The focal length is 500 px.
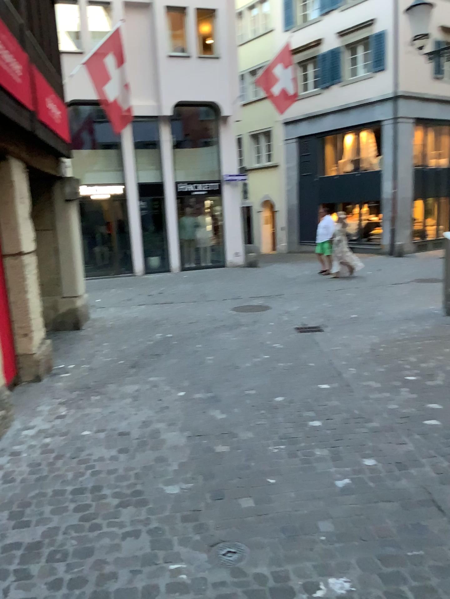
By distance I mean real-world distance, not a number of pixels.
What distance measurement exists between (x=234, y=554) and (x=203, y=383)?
2.43 metres

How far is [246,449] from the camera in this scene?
3.22 metres

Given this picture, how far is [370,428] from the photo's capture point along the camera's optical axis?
3.49 metres

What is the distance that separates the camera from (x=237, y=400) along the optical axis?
13.6 ft

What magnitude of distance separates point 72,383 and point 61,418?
0.90 m

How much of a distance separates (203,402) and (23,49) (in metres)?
3.46

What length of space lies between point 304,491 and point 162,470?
85 cm

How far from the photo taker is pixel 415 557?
2117 mm

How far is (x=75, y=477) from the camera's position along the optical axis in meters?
2.92

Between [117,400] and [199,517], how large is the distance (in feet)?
6.39

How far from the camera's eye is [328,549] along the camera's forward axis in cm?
219

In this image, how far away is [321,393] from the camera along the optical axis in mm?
4246

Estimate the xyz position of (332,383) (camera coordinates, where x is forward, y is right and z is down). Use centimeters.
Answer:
(447, 98, 82)

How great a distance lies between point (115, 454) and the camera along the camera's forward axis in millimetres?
3209

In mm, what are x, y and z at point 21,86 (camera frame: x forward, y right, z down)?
(4242, -1731, -1763)

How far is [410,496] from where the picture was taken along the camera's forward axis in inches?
103

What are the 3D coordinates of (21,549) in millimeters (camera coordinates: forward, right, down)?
(2236, -913, 1157)
